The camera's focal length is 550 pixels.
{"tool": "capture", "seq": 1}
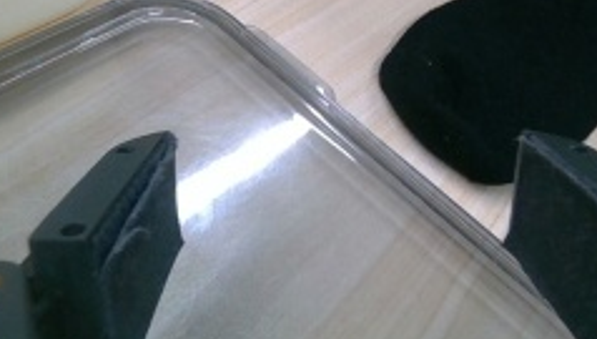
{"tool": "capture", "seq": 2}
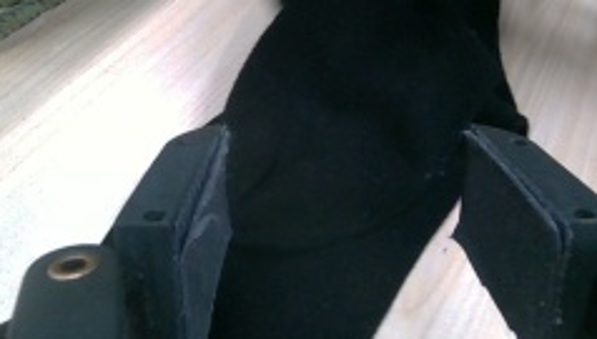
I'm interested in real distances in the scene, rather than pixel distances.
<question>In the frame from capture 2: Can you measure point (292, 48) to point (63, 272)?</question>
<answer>0.142 m</answer>
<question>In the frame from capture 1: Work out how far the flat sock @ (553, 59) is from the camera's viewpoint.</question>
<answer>0.234 m</answer>
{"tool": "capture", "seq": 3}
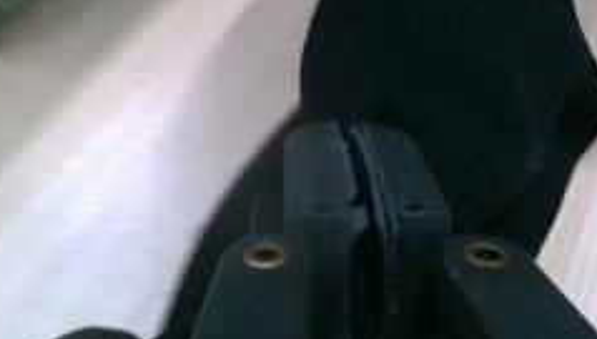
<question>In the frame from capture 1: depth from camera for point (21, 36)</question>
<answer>0.172 m</answer>
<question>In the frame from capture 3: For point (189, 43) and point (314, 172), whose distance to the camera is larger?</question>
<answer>point (189, 43)</answer>
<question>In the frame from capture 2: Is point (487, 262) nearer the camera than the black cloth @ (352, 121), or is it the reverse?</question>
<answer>point (487, 262)</answer>
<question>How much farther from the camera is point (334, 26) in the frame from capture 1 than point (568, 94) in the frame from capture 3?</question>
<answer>0.039 m</answer>
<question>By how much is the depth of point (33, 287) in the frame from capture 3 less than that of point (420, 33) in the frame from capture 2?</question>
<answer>0.081 m</answer>
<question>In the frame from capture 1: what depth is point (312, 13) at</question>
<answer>0.218 m</answer>
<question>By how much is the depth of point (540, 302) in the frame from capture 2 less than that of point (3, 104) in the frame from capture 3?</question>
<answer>0.061 m</answer>
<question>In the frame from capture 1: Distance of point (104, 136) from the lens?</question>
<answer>0.164 m</answer>
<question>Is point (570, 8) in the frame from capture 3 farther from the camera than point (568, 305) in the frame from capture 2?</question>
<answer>yes</answer>
